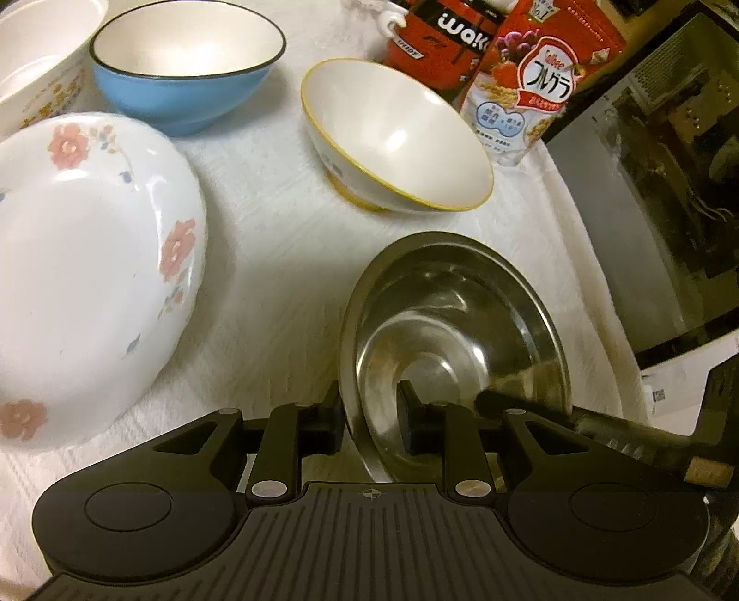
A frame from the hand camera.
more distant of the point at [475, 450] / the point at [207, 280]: The point at [207, 280]
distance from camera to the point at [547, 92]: 309 millimeters
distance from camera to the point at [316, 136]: 188 millimeters
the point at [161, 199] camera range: 159 millimeters
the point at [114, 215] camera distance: 152 millimeters
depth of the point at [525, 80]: 275 millimeters
